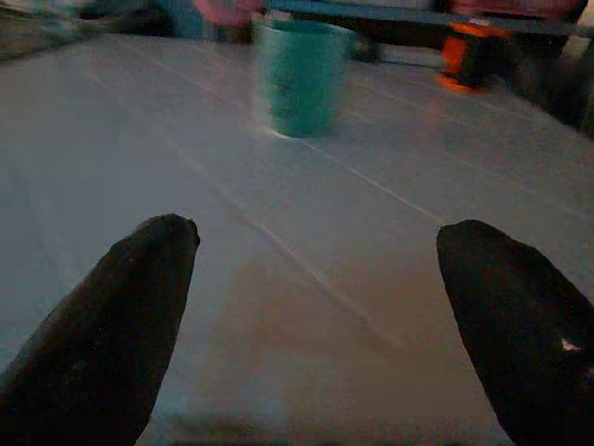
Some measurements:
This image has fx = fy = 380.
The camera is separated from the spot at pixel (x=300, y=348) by 0.150 metres.
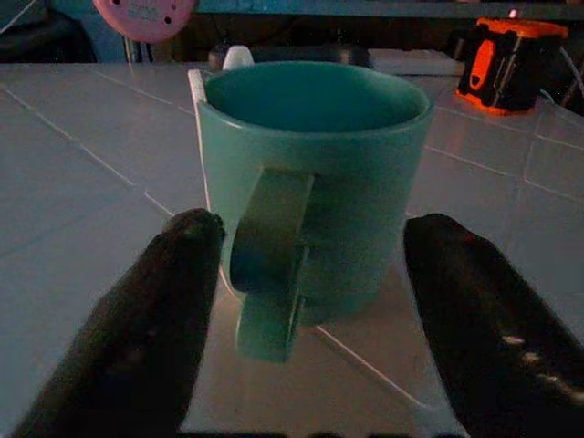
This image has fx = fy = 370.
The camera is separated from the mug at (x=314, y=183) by 0.094 metres.
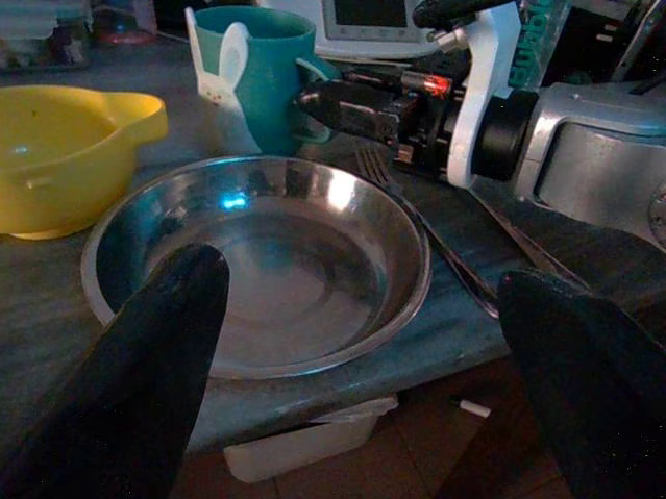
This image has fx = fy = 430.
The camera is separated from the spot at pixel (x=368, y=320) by 0.203 metres.
